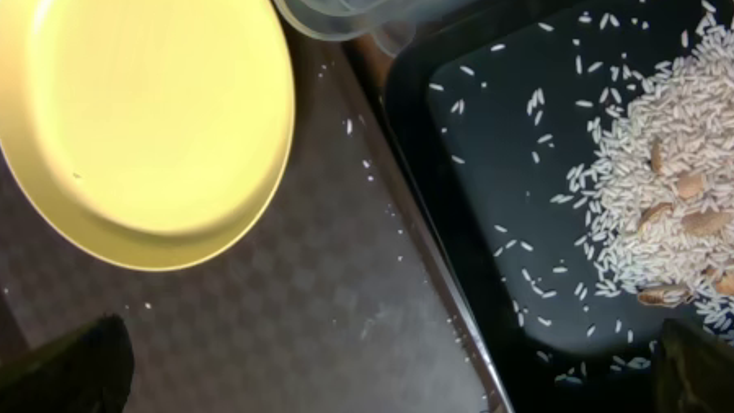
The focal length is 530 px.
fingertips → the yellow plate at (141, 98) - 24.5 cm
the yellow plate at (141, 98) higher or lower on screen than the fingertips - higher
